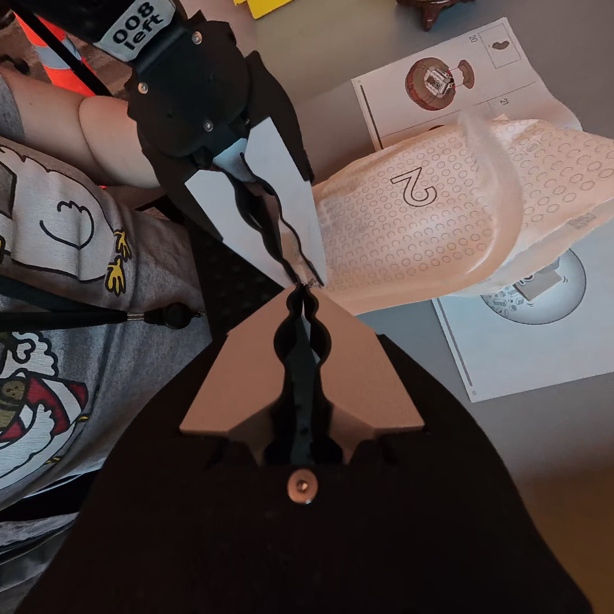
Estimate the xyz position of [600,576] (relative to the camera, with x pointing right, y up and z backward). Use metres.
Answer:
(0.221, -0.203, -0.194)

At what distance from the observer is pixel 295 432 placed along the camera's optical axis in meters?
0.24

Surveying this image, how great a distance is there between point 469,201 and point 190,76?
20.1 centimetres

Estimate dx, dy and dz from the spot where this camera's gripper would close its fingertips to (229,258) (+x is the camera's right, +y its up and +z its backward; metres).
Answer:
(-0.085, 0.041, -0.134)

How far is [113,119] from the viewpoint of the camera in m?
0.30

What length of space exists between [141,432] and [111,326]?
0.25 metres

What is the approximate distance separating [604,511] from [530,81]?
1.332ft

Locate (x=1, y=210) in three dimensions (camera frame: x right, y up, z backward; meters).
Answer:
(-0.247, 0.078, -0.208)

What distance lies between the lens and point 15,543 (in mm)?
338

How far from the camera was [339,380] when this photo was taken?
7.7 cm

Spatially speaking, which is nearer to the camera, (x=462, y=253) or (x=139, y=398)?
(x=462, y=253)

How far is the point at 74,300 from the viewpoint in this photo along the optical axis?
0.24m

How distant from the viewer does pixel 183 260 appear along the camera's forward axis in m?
0.33

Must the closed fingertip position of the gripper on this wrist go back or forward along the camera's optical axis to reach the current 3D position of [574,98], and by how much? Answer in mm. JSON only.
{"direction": "forward", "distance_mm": 109}

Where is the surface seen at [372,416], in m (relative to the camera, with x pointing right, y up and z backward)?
(0.017, -0.029, -0.067)

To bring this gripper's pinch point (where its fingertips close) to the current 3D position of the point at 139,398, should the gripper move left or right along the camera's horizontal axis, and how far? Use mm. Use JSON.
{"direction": "left", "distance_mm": 184}

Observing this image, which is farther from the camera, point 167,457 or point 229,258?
point 229,258

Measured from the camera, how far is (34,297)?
0.21m

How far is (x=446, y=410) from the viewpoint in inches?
2.70

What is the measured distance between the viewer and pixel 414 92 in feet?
0.98

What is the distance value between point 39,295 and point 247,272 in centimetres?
17.0

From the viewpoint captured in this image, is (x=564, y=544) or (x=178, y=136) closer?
(x=178, y=136)

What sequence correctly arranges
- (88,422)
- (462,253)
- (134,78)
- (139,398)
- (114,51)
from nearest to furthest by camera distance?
(114,51), (134,78), (462,253), (88,422), (139,398)

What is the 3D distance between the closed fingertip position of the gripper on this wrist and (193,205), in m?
0.09

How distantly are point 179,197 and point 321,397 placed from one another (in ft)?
0.50

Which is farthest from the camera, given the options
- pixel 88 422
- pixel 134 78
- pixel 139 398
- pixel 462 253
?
pixel 139 398

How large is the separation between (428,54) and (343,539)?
449mm
